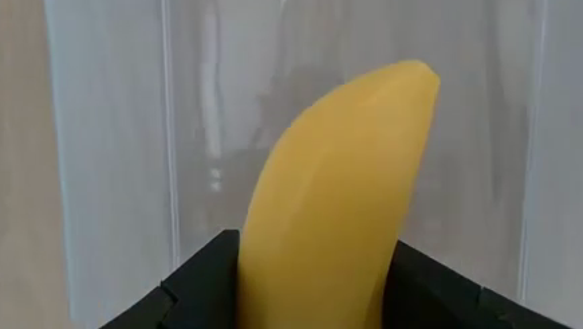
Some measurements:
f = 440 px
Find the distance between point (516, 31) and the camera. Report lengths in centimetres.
13.3 cm
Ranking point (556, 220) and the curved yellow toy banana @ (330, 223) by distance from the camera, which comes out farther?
point (556, 220)
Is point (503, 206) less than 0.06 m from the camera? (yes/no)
no
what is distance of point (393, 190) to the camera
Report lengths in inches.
2.8 in
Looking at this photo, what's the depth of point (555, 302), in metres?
0.142 m
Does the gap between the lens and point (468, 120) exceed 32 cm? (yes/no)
no
